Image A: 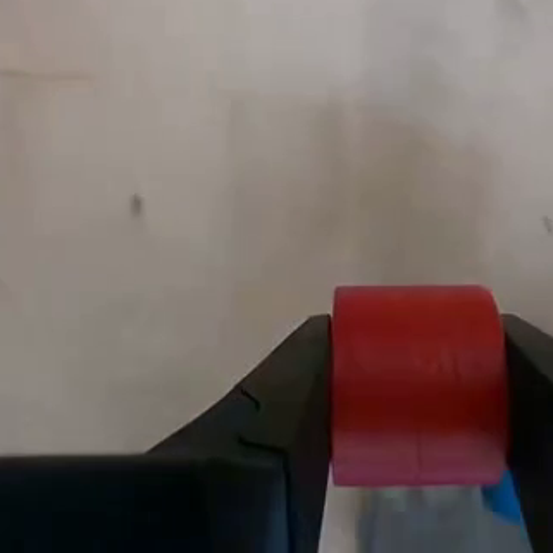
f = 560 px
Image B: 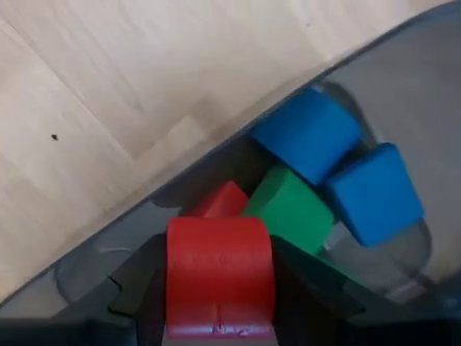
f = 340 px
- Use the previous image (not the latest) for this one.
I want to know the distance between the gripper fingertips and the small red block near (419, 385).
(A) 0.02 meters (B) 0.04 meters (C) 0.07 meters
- (A) 0.02 meters
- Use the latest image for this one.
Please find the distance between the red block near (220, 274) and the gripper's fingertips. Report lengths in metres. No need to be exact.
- 0.02 meters
